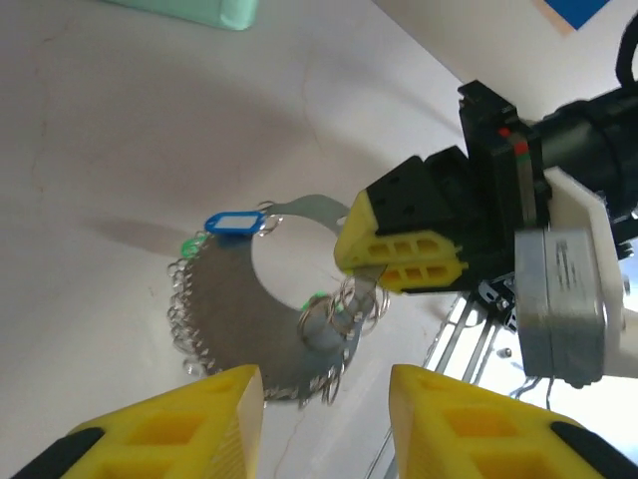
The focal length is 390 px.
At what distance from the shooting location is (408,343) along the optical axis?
37.8cm

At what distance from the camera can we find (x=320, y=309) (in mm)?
187

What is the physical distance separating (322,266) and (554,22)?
529mm

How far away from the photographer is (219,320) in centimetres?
21.6

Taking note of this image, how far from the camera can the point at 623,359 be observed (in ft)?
0.38

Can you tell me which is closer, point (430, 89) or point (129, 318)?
point (129, 318)

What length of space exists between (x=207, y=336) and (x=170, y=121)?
9.90 inches

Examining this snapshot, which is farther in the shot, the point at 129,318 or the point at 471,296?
the point at 471,296

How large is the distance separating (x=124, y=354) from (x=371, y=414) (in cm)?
20.5

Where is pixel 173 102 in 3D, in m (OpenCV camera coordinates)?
(-0.146, -0.136, 0.390)

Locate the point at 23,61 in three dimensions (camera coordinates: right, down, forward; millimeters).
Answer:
(-264, -158, 346)

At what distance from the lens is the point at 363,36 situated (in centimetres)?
56.5

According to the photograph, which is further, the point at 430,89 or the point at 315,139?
the point at 430,89

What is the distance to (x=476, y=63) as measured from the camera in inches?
26.29

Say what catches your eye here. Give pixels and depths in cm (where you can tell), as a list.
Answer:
- keyring (224, 319)
- blue-headed key (234, 222): 26.9 cm

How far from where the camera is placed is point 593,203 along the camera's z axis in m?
0.14

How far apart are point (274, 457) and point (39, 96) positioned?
1.181ft

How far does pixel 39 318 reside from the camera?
27.1 centimetres
